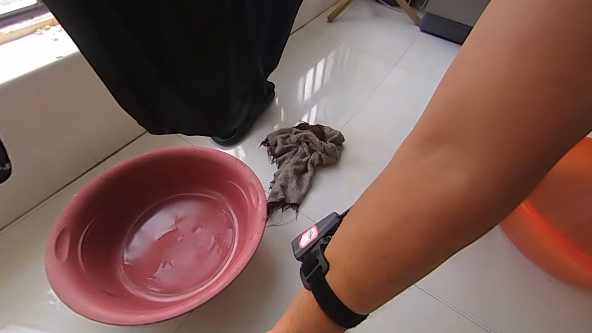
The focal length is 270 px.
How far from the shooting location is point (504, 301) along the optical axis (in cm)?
84.2

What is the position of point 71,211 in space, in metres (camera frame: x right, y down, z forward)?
(-0.430, 0.086, 0.527)

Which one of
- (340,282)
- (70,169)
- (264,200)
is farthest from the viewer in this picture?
(70,169)

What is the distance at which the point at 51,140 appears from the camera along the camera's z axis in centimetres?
67.8

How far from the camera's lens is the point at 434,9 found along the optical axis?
3.939ft

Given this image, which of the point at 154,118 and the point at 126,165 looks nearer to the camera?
the point at 154,118

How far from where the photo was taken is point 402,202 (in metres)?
0.205

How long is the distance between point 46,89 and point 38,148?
14.2 cm

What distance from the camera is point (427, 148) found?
0.682 ft

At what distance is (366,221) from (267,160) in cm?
58.1

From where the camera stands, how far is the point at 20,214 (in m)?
0.637

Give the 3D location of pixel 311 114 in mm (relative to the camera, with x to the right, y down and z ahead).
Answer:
(116, -381, 2005)

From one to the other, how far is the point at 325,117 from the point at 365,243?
183.0 cm

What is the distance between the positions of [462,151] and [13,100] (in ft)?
2.820

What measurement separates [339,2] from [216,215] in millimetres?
1326

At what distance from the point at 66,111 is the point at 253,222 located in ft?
1.866

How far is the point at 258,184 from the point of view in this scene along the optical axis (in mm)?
586

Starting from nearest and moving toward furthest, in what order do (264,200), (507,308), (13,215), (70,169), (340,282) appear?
(340,282), (264,200), (13,215), (70,169), (507,308)

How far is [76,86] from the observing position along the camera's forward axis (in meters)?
0.692

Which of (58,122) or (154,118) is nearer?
(154,118)

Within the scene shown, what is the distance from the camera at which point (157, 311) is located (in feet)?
1.447

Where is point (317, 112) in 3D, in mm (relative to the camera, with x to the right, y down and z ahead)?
(155, -393, 2009)
